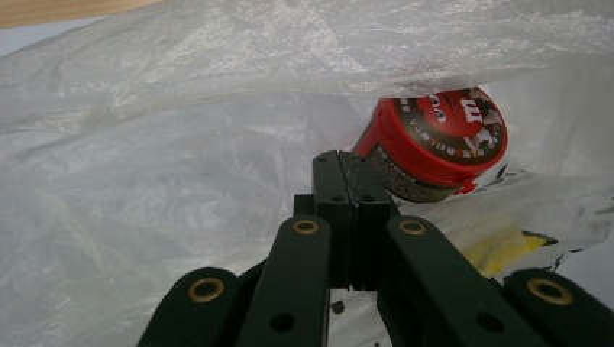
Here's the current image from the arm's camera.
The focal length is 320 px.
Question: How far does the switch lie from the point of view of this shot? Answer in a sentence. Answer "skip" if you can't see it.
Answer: skip

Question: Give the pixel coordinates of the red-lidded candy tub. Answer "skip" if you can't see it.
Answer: 435,145

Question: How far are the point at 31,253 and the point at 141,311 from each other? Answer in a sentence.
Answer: My estimate is 65 mm.

